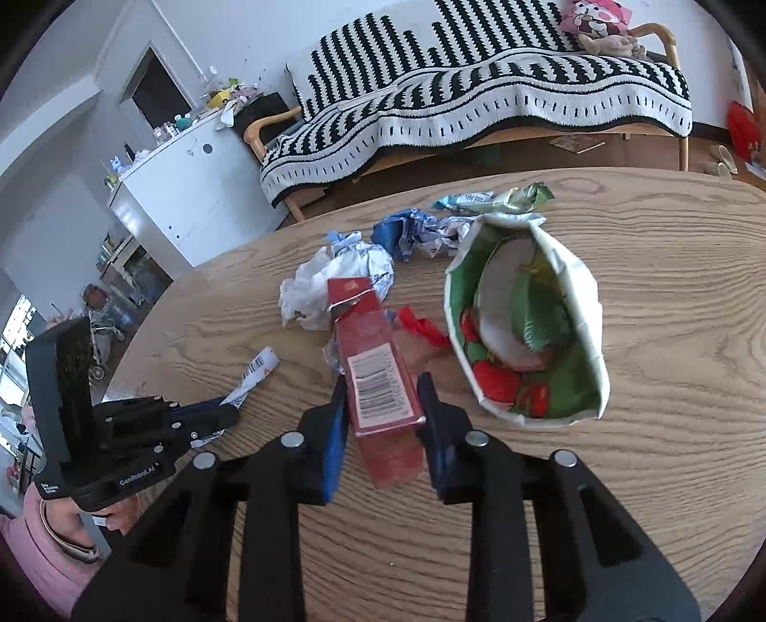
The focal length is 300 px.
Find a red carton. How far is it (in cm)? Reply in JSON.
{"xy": [387, 413], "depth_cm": 9.4}
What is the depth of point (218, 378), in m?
0.24
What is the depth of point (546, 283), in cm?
9.2
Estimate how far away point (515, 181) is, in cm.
24.0
